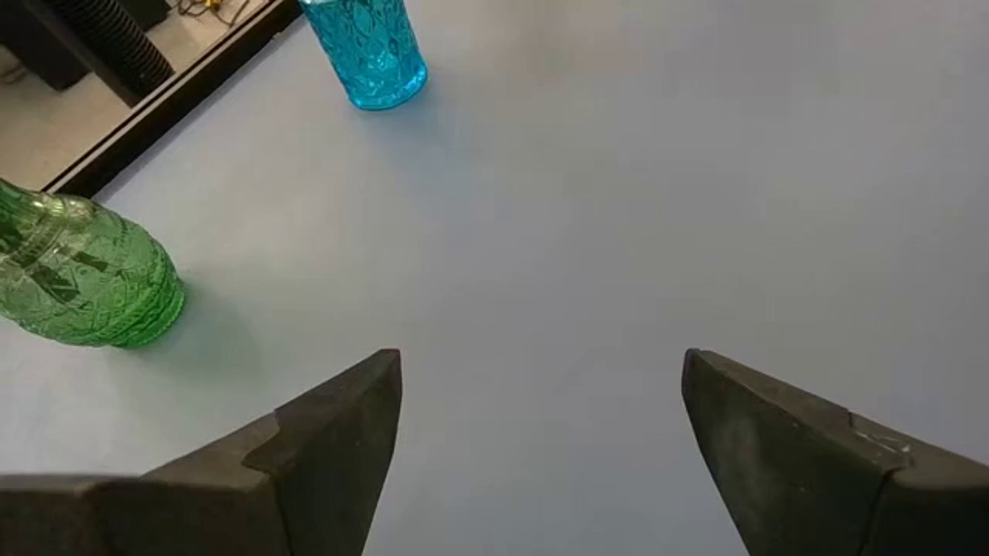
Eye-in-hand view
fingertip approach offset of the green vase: 13.4 cm
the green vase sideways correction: left: 21.4 cm
